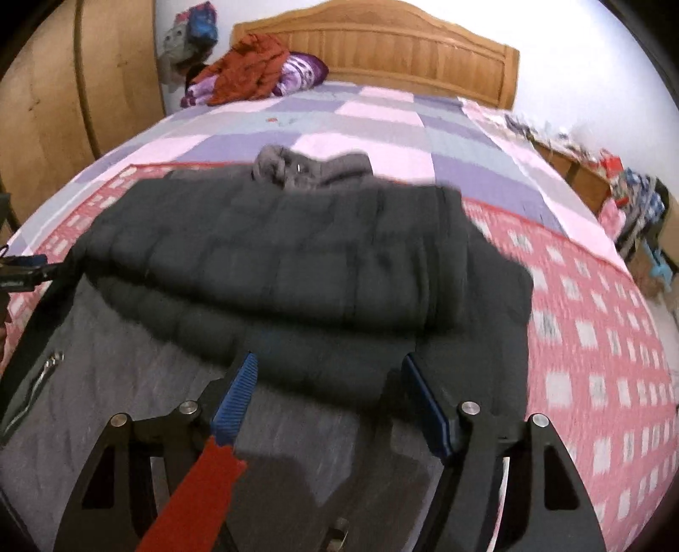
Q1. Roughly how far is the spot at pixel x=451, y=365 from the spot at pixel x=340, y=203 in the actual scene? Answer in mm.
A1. 136

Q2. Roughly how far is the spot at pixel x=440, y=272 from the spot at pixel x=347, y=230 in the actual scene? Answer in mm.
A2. 67

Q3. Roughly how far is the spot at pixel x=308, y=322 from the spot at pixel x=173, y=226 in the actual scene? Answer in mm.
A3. 143

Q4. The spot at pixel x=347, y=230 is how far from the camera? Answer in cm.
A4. 16.9

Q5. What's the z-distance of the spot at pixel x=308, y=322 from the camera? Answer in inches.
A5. 5.9

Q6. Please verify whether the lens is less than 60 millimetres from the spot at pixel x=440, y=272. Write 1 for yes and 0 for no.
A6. 0

